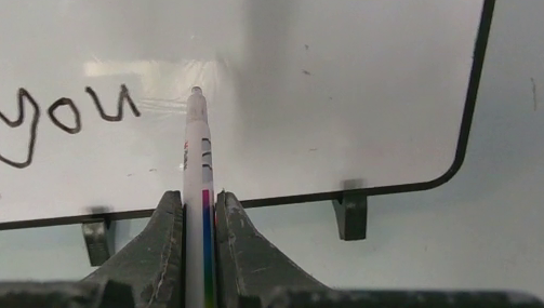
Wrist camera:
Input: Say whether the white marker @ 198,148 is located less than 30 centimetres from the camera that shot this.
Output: Yes
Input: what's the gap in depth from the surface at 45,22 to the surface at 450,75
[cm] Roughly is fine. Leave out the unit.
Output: 4
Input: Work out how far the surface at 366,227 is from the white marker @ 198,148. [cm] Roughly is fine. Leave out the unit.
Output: 14
